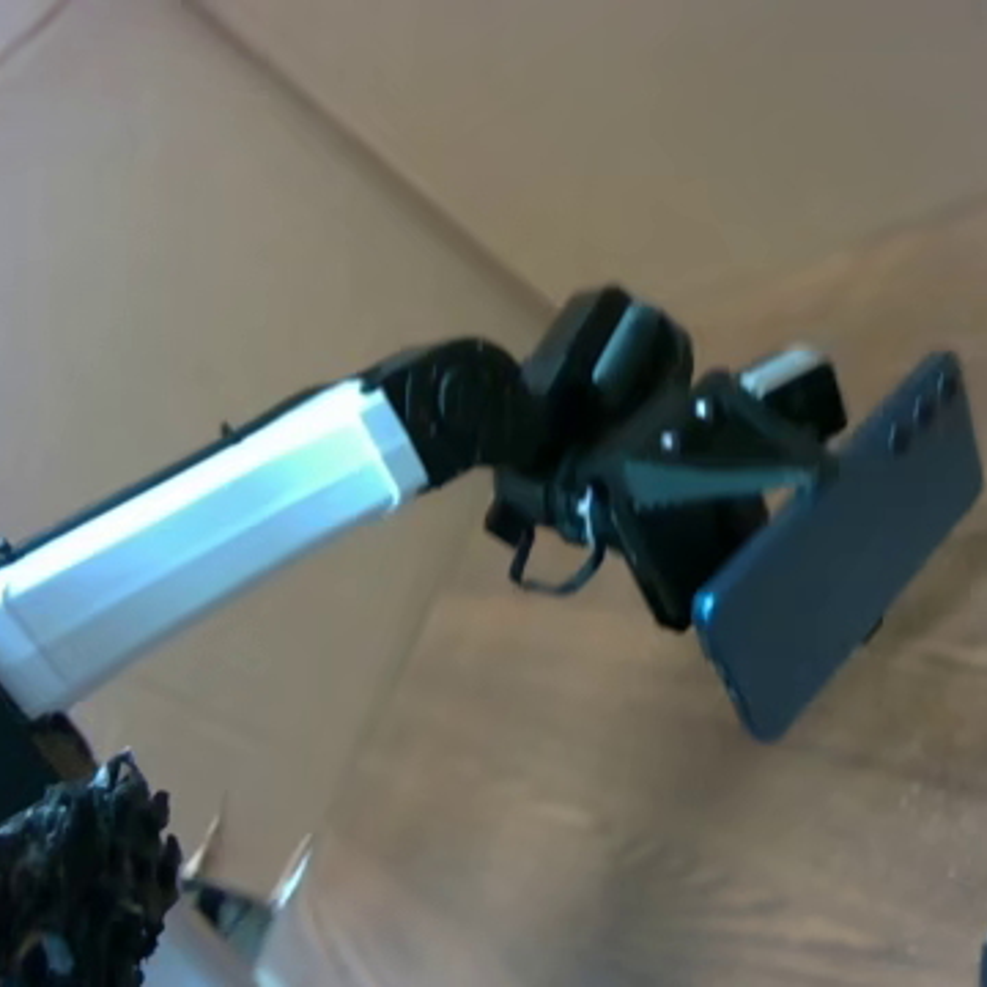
[INFO] the phone left or right of hand: right
[INFO] the phone along-axis distance ahead of gripper (millimetres): 211
